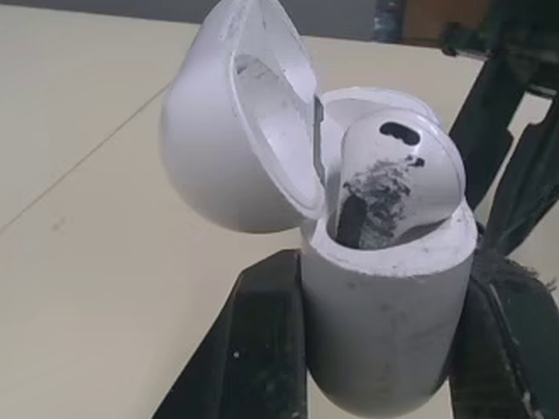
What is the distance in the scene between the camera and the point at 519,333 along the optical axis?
6.7 centimetres

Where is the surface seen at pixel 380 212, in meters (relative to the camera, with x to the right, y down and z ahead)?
(0.011, 0.000, 0.071)

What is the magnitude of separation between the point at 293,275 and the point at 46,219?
0.284 m

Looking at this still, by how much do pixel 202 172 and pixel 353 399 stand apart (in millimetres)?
34

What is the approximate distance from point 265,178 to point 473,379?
0.033m

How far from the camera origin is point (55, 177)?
377 mm

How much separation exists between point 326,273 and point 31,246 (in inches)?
10.70

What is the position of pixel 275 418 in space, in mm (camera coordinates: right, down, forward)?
(0, 19, 61)

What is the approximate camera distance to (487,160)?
0.229 metres

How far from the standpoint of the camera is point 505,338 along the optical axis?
67mm

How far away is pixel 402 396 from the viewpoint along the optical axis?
80 millimetres

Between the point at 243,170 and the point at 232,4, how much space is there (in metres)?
0.024

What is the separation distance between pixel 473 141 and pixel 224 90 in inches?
6.84

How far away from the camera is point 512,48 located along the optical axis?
0.207m

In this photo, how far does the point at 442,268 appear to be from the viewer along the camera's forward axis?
0.069m

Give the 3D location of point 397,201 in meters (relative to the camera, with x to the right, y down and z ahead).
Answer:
(0.012, -0.001, 0.070)

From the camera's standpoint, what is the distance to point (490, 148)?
0.227m

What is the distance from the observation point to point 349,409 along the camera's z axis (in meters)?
0.084
